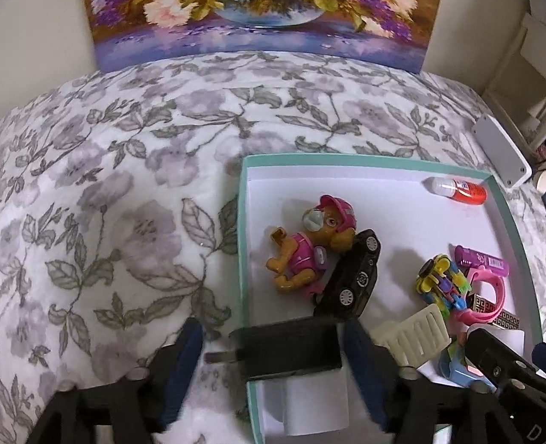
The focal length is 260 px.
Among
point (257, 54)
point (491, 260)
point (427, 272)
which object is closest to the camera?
point (427, 272)

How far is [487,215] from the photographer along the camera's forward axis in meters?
0.236

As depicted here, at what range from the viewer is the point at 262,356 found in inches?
4.46

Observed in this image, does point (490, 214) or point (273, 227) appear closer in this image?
point (273, 227)

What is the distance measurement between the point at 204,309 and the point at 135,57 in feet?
1.457

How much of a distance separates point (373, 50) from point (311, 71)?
0.141m

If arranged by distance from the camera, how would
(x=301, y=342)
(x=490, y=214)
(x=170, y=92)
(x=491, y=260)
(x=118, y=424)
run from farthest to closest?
1. (x=170, y=92)
2. (x=490, y=214)
3. (x=491, y=260)
4. (x=301, y=342)
5. (x=118, y=424)

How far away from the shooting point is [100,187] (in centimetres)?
23.1

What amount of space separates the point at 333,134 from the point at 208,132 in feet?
0.430

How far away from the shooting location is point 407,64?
37.2 cm

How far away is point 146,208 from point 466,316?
292 millimetres

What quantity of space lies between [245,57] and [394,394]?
0.442m

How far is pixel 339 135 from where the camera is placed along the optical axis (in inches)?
10.57

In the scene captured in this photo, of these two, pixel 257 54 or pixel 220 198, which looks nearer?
pixel 220 198

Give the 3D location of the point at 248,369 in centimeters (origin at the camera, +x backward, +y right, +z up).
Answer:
(-11.2, -1.2, -7.0)

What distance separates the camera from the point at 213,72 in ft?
1.090

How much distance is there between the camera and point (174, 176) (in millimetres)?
237

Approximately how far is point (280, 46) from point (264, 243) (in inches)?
13.83

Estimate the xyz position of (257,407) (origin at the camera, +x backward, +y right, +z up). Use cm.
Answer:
(-13.2, -1.0, -11.3)

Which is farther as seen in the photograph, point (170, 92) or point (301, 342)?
point (170, 92)

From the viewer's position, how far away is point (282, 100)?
0.297 metres

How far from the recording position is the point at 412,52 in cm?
35.1

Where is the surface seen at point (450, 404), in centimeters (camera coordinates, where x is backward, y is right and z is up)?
(-5.3, 5.8, -5.5)
